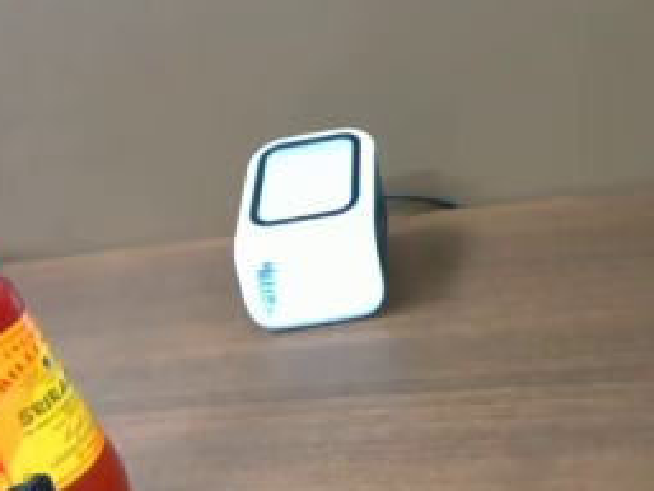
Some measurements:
What distance is the point at <459, 375> from the camera at? Measure in m. Use a full sentence.
Answer:
Judging by eye, the point at <459, 375> is 0.442 m from the camera.
Less than 1 m from the camera: is that where the point at <489, 166> is? Yes or no?
Answer:
Yes.
how far away is the point at <179, 489> from the camera in this shot
Measure in m. Use a full sentence.
Answer:
From the viewpoint of this photo, the point at <179, 489> is 0.422 m away.
At what distance from the camera does the point at <327, 471> appear? Measure in m. Use a full sentence.
Answer:
The point at <327, 471> has a depth from the camera of 0.402 m.
From where the camera is, is the point at <306, 359> the more distant one compared to the point at <563, 174>? Yes or no?
Answer:
No.
